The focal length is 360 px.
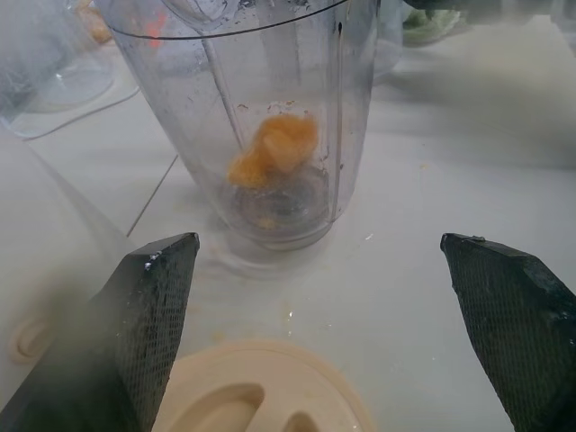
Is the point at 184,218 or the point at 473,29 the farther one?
the point at 473,29

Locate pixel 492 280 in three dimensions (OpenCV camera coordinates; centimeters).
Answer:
(4.6, 1.4, 7.7)

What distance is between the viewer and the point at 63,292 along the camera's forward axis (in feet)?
0.495

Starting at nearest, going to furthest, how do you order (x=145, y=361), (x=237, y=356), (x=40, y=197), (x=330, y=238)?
1. (x=145, y=361)
2. (x=40, y=197)
3. (x=237, y=356)
4. (x=330, y=238)

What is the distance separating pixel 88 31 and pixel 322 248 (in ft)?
1.699

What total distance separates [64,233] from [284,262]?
0.440 ft

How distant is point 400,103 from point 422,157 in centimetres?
8.4

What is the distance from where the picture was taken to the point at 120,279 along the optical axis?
6.7cm

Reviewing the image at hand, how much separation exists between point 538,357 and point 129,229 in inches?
11.07

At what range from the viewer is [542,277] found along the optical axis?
0.220ft

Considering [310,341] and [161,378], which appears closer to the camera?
[161,378]

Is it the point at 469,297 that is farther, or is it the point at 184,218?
the point at 184,218

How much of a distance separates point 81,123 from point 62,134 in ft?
0.077

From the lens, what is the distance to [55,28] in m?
0.439

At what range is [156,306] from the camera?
0.070 meters

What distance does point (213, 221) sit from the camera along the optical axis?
10.90 inches

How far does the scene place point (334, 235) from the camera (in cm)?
25.2

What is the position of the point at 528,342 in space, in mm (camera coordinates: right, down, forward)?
(46, 24, 65)

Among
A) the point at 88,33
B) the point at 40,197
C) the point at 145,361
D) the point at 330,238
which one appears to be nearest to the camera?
the point at 145,361

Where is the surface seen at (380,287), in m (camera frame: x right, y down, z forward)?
(0.059, 0.045, 0.221)

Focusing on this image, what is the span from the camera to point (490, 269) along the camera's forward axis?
0.257ft

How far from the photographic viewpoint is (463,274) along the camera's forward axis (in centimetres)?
8.9
